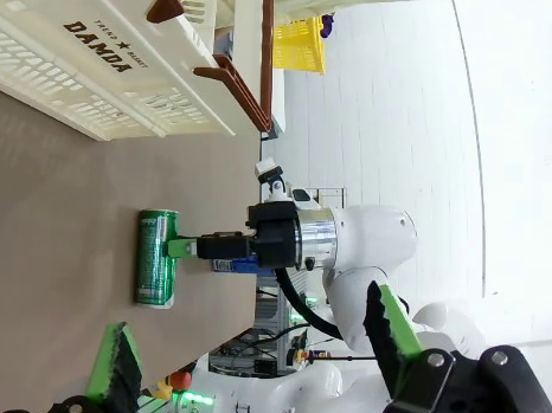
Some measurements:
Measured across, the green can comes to 0.05m.
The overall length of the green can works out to 0.13m.
